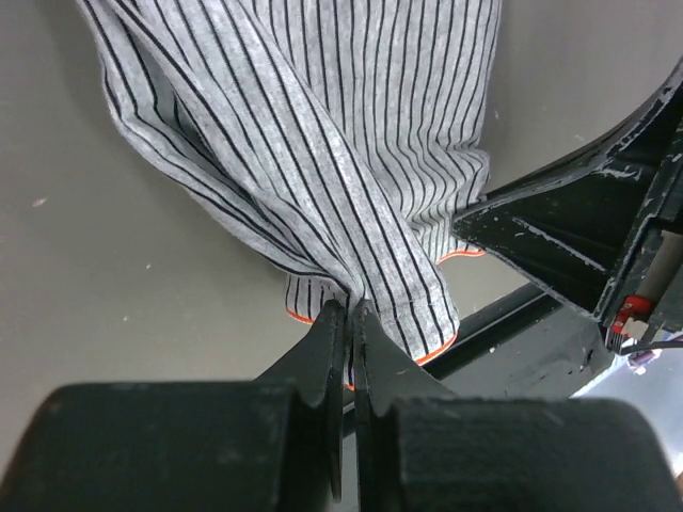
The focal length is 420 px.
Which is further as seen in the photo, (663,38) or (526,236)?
(663,38)

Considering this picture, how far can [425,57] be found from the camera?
0.587ft

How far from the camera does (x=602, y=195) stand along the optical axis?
16.0cm

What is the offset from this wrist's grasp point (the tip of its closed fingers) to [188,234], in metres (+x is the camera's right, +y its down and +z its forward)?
(-0.062, -0.028, 0.011)

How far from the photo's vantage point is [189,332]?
0.177 m

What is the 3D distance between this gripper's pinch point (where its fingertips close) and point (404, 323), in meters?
0.025

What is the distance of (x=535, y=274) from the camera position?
189mm

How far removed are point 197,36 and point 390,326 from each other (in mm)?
114

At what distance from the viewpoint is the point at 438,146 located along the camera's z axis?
0.199 metres

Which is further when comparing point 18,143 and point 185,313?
point 185,313

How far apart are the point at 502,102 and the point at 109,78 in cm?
18.0

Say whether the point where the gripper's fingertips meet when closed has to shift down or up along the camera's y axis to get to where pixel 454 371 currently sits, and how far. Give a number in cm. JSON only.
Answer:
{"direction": "down", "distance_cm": 5.9}

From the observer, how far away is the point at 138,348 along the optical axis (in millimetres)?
168

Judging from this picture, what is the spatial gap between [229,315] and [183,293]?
0.077 feet

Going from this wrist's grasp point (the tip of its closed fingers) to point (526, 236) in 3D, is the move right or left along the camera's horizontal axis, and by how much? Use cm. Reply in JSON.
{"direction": "right", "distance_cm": 8.2}

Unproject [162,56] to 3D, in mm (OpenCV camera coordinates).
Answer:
(-52, -57, 117)

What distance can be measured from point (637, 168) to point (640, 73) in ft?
0.550

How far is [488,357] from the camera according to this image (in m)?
0.298

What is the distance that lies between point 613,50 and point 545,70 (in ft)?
0.189

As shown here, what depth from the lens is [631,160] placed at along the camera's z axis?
14.6 cm

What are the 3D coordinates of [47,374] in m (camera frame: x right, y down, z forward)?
(-0.112, 0.044, 0.154)

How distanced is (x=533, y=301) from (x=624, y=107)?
143mm

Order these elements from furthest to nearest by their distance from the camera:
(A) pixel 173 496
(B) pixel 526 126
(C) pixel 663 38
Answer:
(C) pixel 663 38
(B) pixel 526 126
(A) pixel 173 496

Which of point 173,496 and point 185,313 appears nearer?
point 173,496

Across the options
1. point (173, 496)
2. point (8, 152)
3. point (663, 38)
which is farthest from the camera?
point (663, 38)

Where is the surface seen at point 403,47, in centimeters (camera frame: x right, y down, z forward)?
(2.4, -8.7, 17.3)

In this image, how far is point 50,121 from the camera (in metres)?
0.127
